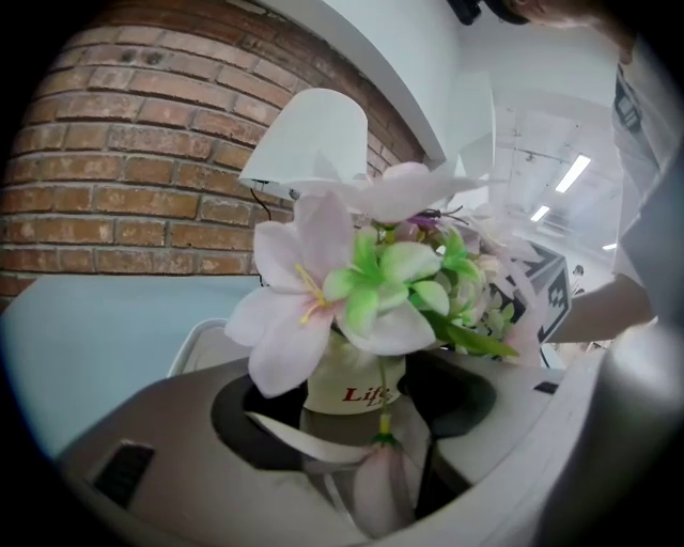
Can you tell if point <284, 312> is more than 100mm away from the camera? no
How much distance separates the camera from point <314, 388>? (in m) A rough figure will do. approx. 0.08m
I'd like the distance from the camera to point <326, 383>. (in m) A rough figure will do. approx. 0.08m
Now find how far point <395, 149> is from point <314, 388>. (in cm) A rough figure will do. approx. 77cm
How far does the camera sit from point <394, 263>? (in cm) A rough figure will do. approx. 7cm
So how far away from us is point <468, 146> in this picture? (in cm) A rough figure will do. approx. 57cm
